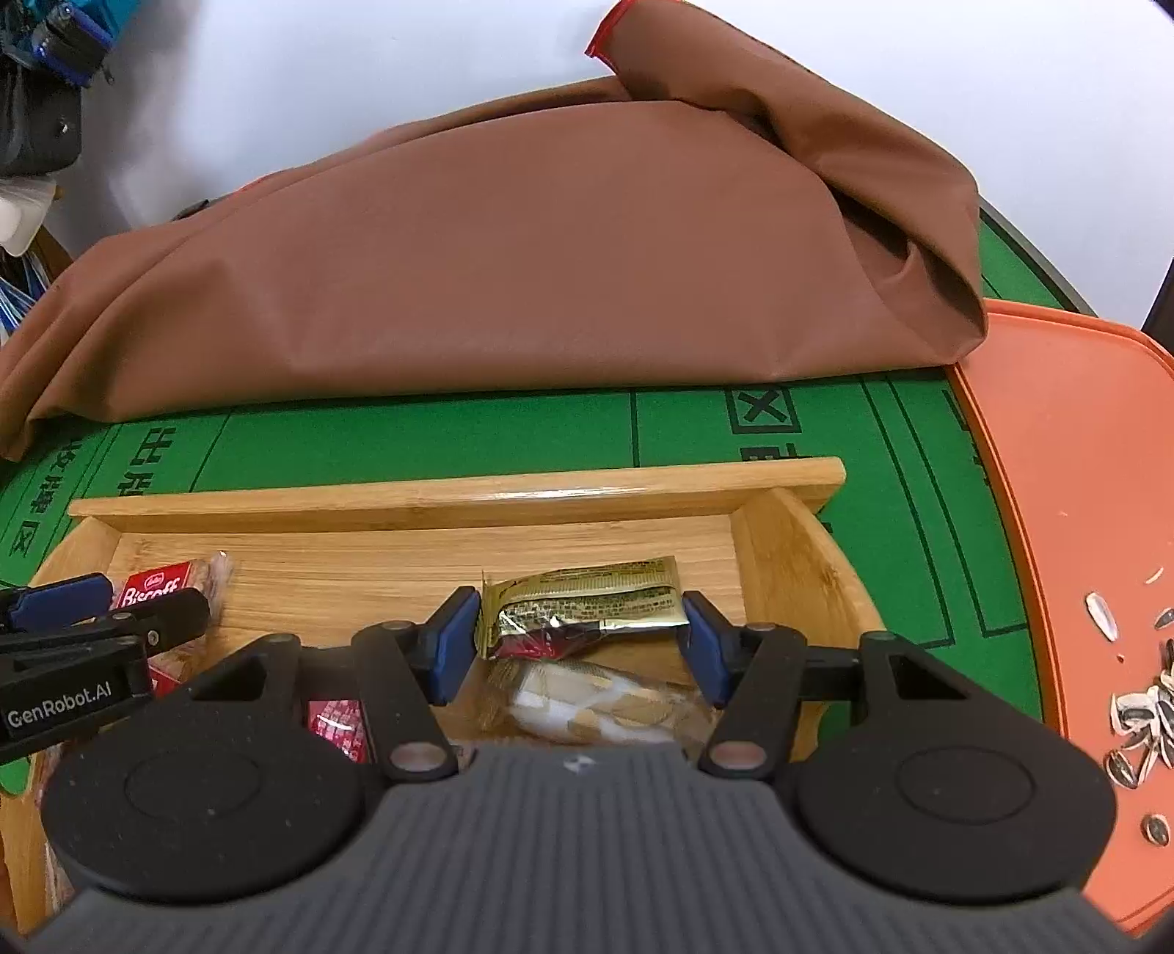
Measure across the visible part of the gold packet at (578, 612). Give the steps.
True size ≈ 2.2 cm
Endpoints: (571, 568), (584, 648)
Size in pixels = √((584 − 571)² + (648 − 568)²) = 81 px
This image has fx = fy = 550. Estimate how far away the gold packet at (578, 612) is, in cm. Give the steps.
Distance from the camera = focal length × true size ÷ size in pixels = 550 × 2.2 ÷ 81 = 14.9 cm
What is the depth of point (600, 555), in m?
0.188
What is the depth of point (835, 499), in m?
0.206
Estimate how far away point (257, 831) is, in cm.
3.8
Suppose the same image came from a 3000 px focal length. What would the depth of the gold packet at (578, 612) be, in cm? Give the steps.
Distance from the camera = focal length × true size ÷ size in pixels = 3000 × 2.2 ÷ 81 = 81.5 cm
